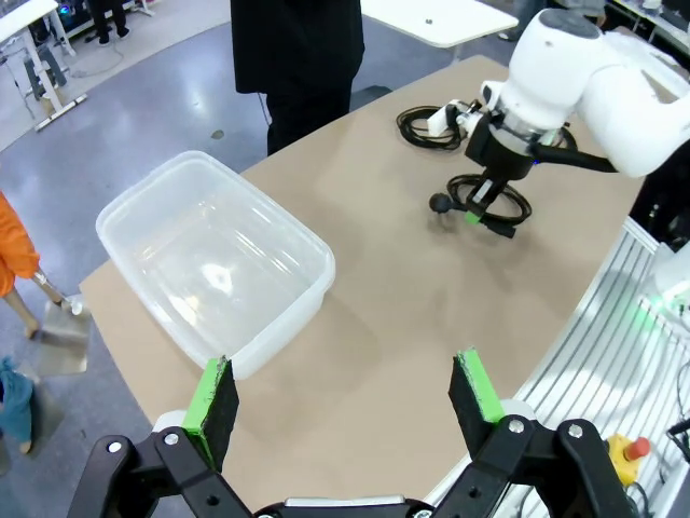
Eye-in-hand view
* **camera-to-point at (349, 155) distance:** 0.733 meters.
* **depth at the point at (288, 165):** 0.714 meters.
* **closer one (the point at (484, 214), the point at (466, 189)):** The point at (484, 214).
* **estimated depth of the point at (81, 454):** 1.141 meters.
